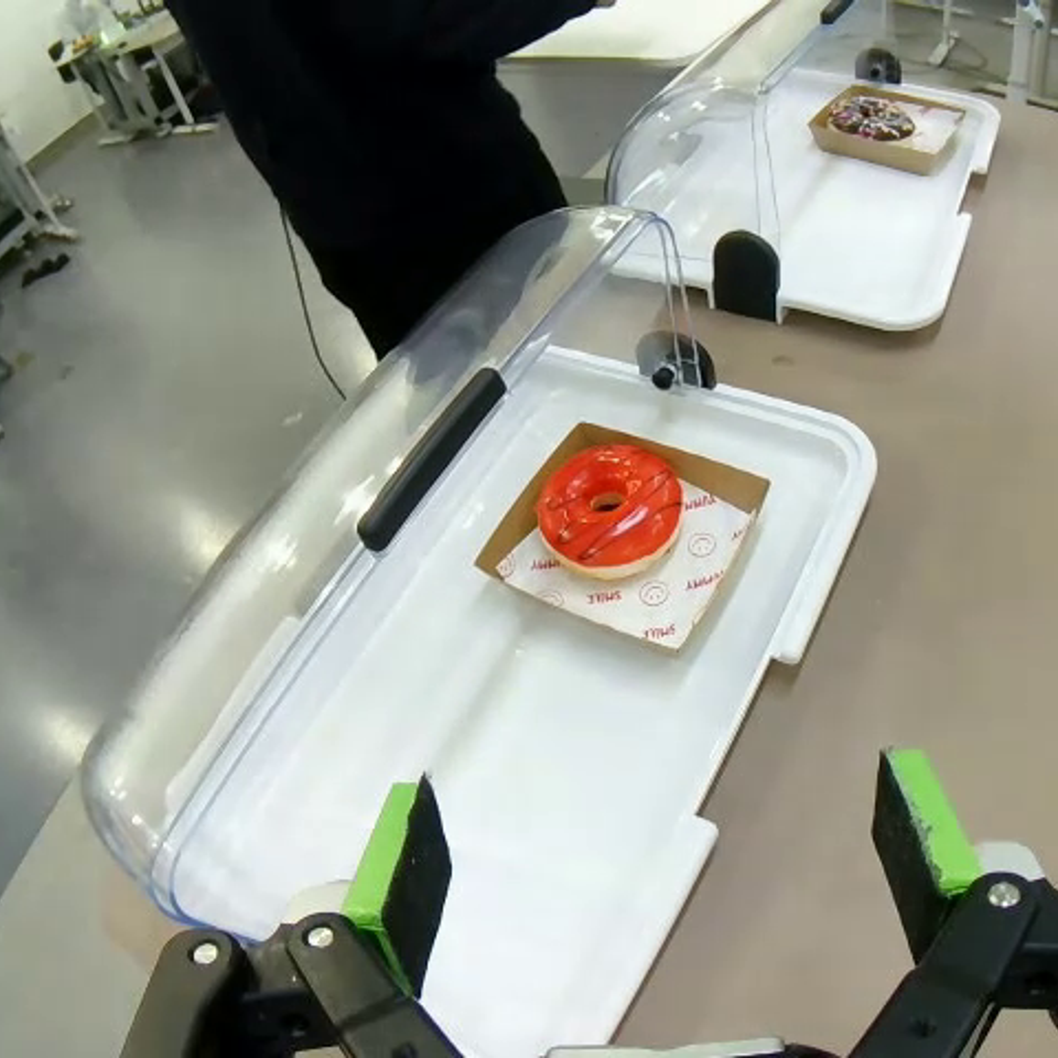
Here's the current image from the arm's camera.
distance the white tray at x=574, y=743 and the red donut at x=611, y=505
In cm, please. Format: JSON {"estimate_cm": 14.8}
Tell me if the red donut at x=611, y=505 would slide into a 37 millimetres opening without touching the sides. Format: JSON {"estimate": false}
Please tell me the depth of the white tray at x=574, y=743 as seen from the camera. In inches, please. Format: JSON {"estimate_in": 17.3}
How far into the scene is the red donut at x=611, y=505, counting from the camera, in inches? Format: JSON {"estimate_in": 19.5}
